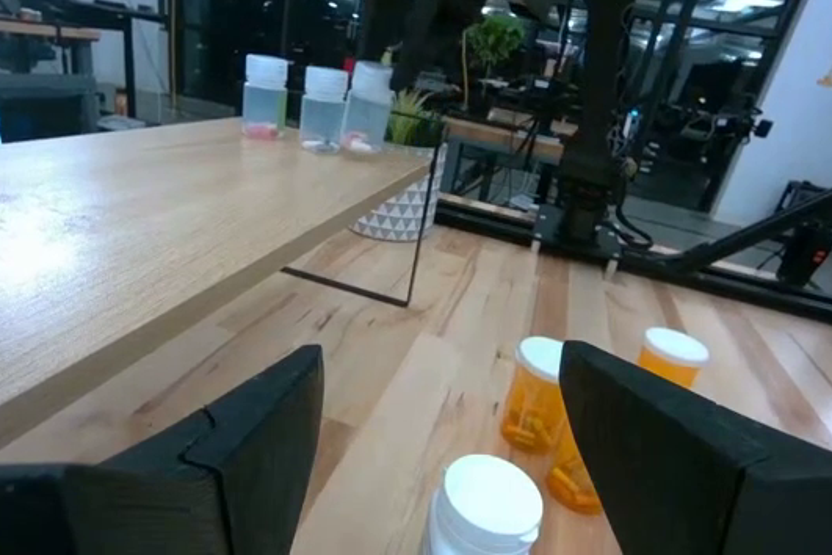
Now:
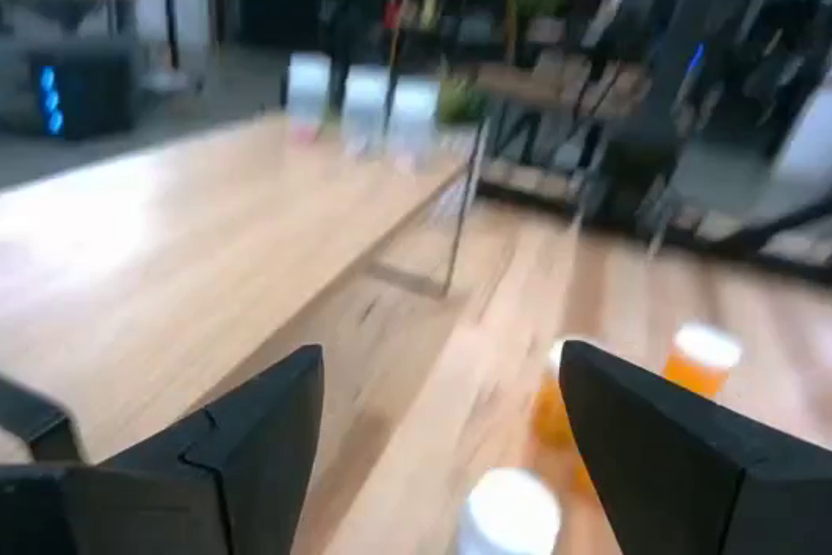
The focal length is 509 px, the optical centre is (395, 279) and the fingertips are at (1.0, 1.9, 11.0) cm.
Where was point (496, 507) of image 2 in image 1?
[474, 485]
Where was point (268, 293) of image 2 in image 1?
[215, 249]
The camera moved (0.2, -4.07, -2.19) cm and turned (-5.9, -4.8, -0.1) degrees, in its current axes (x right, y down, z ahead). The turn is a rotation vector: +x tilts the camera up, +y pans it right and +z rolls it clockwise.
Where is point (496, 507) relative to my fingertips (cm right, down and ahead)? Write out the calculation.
In image 1: (474, 485)
Lens distortion: small
With the camera's turn undone = (474, 485) rotated by (5.9, 4.8, 0.1) degrees = (514, 429)
Disparity in y = 429 - 507 = -78 px
Pixels from centre = 429 - 279 = 150 px
Depth = (focal length × move down - pixels from centre × move ahead) / disparity = (509 × (-4.07) - 150 × (-2.19)) / (-78) = (-2071.63 - (-328.5)) / (-78) = -1743.13 / (-78) = 22.3 cm
Right of the camera = (x - centre x) × depth / focal length = (496 - 395) × 22.3 / 509 = 4.4 cm
Down from the camera = (y - centre y) × depth / focal length = (507 - 279) × 22.3 / 509 = 10.0 cm
From the fingertips = (right, down, depth) - fingertips = (4.4, 10.0, 22.3) - (1.0, 1.9, 11.0) = (3.4, 8.1, 11.3) cm
If I closed now, would that point be between the fingertips? no
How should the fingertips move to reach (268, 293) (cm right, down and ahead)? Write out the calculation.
In image 1: (215, 249)
Lens distortion: small
With the camera's turn undone = (215, 249) rotated by (5.9, 4.8, 0.1) degrees = (260, 197)
Disparity in y = 197 - 293 = -96 px
Pixels from centre = 197 - 279 = -82 px
Depth = (focal length × move down - pixels from centre × move ahead) / disparity = (509 × (-4.07) - (-82) × (-2.19)) / (-96) = (-2071.63 - 179.58) / (-96) = -2251.21 / (-96) = 23.5 cm
Right of the camera = (x - centre x) × depth / focal length = (268 - 395) × 23.5 / 509 = -5.9 cm
Down from the camera = (y - centre y) × depth / focal length = (293 - 279) × 23.5 / 509 = 0.6 cm
From the fingertips = (right, down, depth) - fingertips = (-5.9, 0.6, 23.5) - (1.0, 1.9, 11.0) = (-6.9, -1.3, 12.5) cm
If I closed now, would that point be between the fingertips? no
